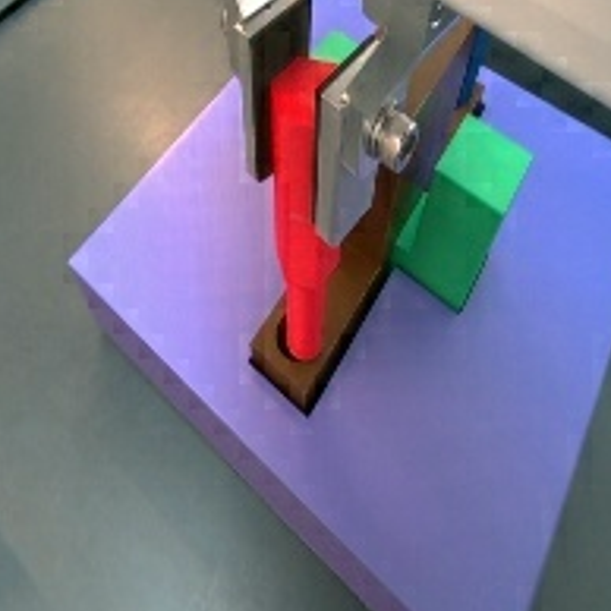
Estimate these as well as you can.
Q1. Of the surface at 429,89 and the surface at 99,325, which lies nearer to the camera? Return JSON.
A1. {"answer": "surface at 429,89"}

Q2. Given the surface at 546,603 and the surface at 105,332, return the one farther from the camera. Return JSON.
A2. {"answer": "surface at 105,332"}

Q3. For this image, determine the depth of the surface at 477,61. Use mm. Return JSON.
A3. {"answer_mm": 256}

